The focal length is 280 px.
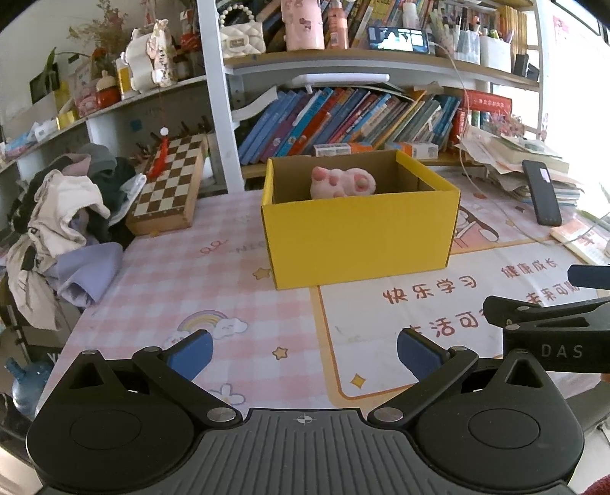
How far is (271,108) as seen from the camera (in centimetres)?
64.8

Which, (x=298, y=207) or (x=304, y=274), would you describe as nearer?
(x=298, y=207)

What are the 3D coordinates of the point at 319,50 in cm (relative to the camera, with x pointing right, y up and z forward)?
(2.9, 47.9, 51.0)

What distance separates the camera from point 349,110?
66.0 centimetres

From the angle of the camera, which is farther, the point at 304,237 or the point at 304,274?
the point at 304,274

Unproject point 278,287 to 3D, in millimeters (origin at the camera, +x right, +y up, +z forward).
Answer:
(-36, -32, 361)

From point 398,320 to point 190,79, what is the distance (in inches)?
27.30

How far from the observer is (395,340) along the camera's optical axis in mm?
282

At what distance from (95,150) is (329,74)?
59.5 cm

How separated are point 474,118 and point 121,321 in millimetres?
1052

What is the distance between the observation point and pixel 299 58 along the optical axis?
1.792 feet

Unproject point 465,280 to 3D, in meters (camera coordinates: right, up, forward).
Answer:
(0.218, -0.025, 0.347)

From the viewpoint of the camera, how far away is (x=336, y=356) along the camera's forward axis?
0.275 m

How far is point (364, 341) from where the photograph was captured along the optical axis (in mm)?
286

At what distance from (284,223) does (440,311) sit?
0.208 metres

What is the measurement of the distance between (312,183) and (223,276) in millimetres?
228

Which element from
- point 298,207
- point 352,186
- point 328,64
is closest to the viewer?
point 298,207

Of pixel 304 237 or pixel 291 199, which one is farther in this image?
pixel 291 199

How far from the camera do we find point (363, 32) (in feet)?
1.751

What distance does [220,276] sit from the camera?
0.401 metres

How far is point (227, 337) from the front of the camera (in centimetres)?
30.4

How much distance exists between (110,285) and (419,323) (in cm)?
47.0

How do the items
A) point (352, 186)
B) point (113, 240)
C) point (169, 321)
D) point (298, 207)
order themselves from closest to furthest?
point (298, 207)
point (169, 321)
point (352, 186)
point (113, 240)
